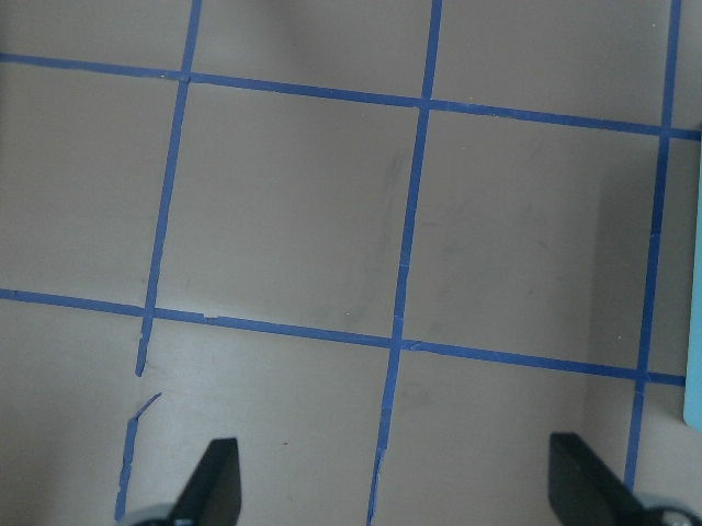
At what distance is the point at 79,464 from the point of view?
0.498 m

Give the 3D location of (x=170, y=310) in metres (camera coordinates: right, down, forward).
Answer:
(-0.185, 0.051, 0.501)

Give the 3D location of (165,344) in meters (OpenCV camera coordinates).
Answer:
(-0.190, 0.084, 0.500)

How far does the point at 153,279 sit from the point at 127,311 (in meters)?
0.040

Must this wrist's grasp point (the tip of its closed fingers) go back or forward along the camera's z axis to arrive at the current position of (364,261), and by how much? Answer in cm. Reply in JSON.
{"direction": "forward", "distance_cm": 33.8}

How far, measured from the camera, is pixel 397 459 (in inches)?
19.26

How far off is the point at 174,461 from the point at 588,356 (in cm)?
41.5

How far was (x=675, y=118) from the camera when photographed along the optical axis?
1.623 ft

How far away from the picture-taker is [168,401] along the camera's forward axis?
49.8cm

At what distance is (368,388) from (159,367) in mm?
206

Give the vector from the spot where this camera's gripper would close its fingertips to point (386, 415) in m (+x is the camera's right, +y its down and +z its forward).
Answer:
(0.017, 0.092, 0.331)

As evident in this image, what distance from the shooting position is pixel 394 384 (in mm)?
492

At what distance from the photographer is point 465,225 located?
1.629 feet

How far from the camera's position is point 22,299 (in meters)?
0.505

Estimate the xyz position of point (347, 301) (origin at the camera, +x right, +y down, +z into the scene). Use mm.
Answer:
(-10, 42, 497)

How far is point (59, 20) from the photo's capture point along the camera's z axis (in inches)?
20.32

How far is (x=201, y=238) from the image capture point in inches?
19.81

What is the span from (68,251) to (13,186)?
3.47 inches

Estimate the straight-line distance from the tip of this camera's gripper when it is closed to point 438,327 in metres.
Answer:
0.341

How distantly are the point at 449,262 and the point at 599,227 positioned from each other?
0.492 ft

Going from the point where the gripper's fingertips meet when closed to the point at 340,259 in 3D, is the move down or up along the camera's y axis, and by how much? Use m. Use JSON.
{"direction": "up", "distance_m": 0.060}

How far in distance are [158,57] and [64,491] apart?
17.44 inches
